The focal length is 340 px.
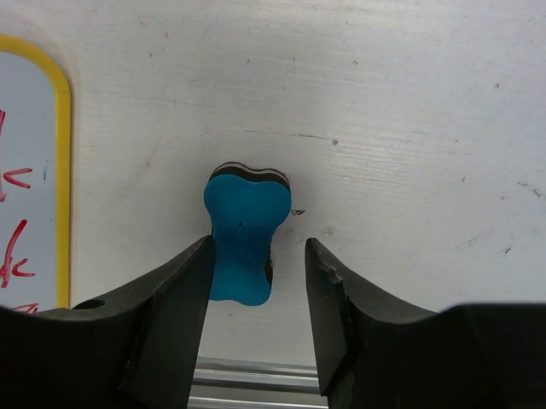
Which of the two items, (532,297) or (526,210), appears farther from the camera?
(532,297)

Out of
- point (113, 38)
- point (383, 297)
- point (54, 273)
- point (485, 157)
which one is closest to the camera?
point (383, 297)

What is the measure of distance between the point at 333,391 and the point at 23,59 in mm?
176

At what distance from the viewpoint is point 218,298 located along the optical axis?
0.168 metres

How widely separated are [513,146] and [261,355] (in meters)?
0.188

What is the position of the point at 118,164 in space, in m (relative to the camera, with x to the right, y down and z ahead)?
(-0.076, -0.022, 0.164)

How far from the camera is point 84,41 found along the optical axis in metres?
0.140

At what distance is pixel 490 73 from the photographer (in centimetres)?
14.3

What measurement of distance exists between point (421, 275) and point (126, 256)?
0.169m

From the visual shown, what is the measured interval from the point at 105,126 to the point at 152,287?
0.329 ft

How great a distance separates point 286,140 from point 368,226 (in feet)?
0.209

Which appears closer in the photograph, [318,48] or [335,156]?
[318,48]

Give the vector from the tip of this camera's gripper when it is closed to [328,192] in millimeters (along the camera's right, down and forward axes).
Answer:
(34, -25, 19)

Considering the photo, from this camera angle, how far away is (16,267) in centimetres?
19.3

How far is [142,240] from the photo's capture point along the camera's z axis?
183mm

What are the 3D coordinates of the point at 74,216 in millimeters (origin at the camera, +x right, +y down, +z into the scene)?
(-106, 3, 177)

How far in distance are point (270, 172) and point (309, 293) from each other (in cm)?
6.0

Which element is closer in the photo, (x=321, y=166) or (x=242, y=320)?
(x=321, y=166)

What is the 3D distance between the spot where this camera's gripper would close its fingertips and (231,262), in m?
0.021

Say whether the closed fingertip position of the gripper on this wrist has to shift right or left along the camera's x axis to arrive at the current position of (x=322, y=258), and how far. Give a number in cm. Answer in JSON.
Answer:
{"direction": "right", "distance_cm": 2.3}

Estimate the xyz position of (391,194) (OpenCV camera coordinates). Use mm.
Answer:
(60, -8, 169)

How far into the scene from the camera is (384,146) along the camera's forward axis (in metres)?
0.158

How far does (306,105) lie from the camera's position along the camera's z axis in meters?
0.150

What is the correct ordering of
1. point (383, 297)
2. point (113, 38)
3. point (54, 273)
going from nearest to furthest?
point (383, 297) < point (113, 38) < point (54, 273)

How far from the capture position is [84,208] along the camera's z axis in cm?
17.5

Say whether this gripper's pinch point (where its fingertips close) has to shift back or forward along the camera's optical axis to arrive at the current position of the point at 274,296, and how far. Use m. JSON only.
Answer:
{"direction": "forward", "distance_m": 0.050}

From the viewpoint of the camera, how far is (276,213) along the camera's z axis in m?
0.154
